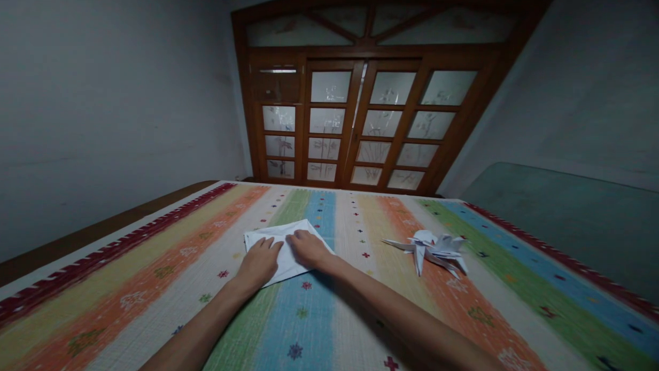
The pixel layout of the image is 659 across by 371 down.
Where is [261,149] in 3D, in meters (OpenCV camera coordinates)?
(-0.968, -0.676, 2.257)

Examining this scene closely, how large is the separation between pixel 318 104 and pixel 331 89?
23.0cm

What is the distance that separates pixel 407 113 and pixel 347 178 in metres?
1.213

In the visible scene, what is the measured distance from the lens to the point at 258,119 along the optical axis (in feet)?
6.643

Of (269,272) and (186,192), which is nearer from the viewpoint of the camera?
(269,272)

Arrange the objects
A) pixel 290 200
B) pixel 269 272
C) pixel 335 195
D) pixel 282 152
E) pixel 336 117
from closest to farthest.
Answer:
pixel 269 272 → pixel 290 200 → pixel 335 195 → pixel 336 117 → pixel 282 152

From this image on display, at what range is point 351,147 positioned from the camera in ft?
7.303

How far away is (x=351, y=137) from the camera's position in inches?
84.94

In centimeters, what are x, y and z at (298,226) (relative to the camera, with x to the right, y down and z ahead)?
(-10.7, 18.4, 54.9)

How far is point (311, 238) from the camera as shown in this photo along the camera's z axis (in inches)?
17.13

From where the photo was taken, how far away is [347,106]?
77.15 inches

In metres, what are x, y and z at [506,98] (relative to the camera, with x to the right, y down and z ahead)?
(1.589, -1.052, 1.730)

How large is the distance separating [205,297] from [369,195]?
31.75 inches

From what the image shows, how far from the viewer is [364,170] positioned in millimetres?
2436

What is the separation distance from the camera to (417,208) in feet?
2.657

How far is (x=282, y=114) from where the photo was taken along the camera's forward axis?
6.486 ft

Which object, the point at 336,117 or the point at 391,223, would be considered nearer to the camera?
the point at 391,223

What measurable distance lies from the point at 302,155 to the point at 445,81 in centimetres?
176.0

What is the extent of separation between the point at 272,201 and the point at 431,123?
216.2cm

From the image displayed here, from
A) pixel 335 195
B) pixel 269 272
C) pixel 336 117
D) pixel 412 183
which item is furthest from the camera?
pixel 412 183

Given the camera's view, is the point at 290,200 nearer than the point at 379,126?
Yes

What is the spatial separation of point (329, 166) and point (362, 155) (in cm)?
50.0

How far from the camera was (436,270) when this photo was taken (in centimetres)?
45.9
